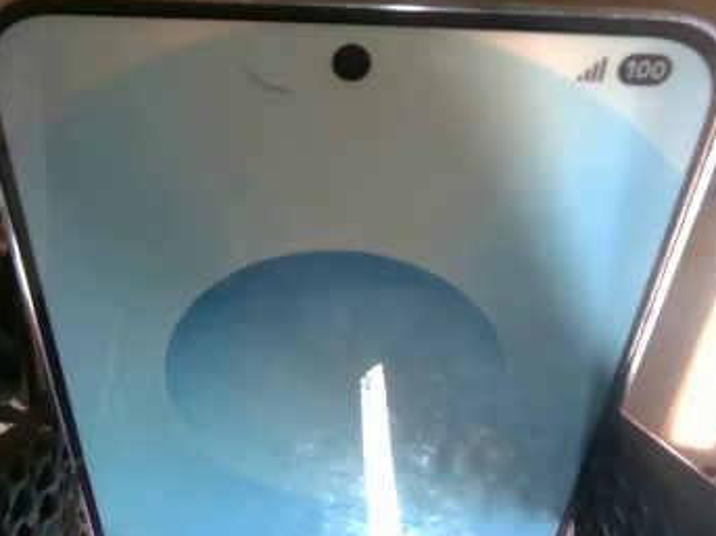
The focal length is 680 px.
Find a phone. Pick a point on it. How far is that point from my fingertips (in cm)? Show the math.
Where the fingertips would meet: pixel (324, 439), depth ≈ 9.5 cm
Phone: pixel (351, 180), depth ≈ 6.9 cm
Forward = object depth - fingertip depth = 6.9 - 9.5 = -2.6 cm
Right of the fingertips ≈ 0.3 cm
Down from the fingertips ≈ -3.6 cm
Distance = √(forward² + right² + down²) = √((-2.6)² + 0.3² + (-3.6)²) = 4.5 cm
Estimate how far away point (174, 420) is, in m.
0.087
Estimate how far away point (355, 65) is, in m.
0.063
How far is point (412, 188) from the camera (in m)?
0.069
